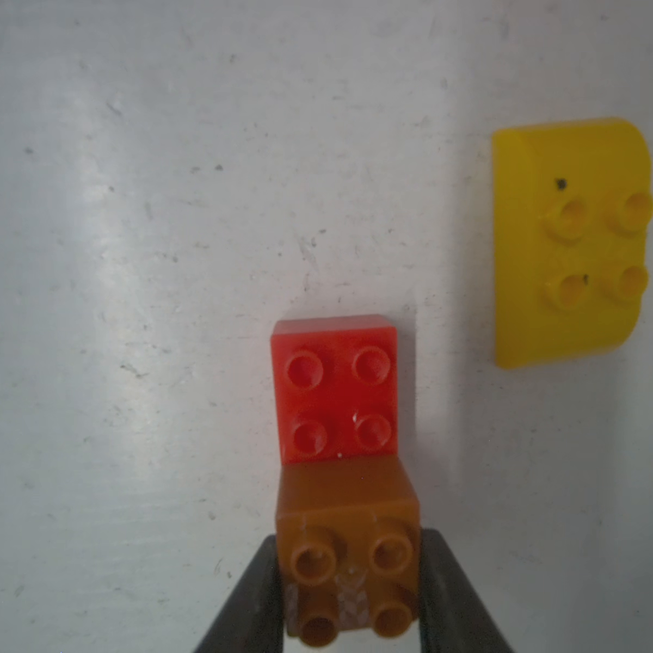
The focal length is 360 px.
Q1. left/right + up/down from the tool axis to the brown brick @ x=345, y=510
A1. Right by 0.1 cm, up by 2.1 cm

Q2. the depth at the brown brick @ x=345, y=510?
A2. 7.9 cm

Q3. You're looking through the wrist camera. How would you move to aim straight at the loose yellow brick @ x=571, y=243?
A3. Right by 5.8 cm, up by 6.7 cm

